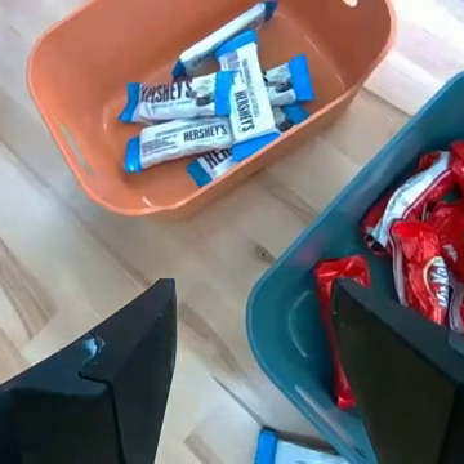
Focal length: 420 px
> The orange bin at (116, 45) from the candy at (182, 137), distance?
3.2 in.
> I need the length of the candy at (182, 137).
3.2 in.
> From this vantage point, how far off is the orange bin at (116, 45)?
11.7 in.
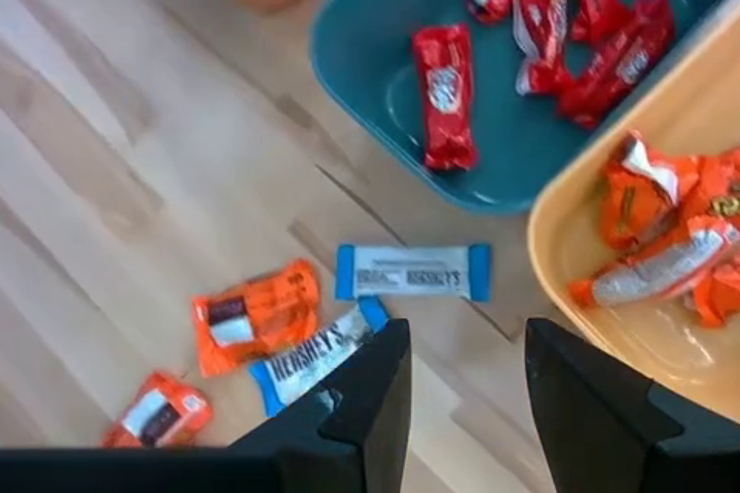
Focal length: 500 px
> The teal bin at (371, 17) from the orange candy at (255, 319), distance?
7.4 in.
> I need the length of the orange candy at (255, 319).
3.3 in.
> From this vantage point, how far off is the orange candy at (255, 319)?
12.2 in.
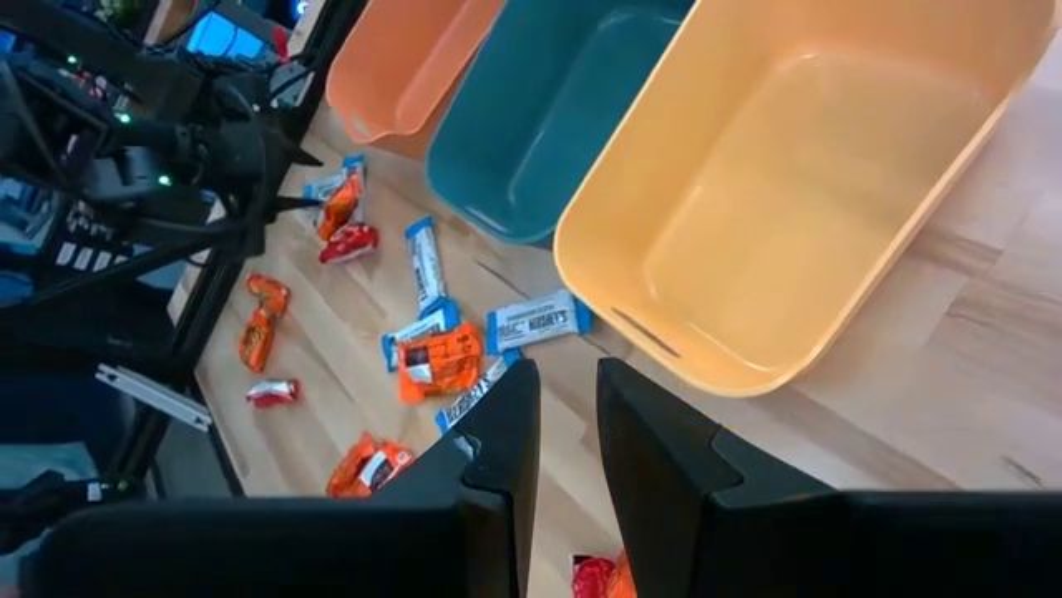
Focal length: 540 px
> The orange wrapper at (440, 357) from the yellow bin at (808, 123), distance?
11.5 in.
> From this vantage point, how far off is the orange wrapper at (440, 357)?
16.5 in.
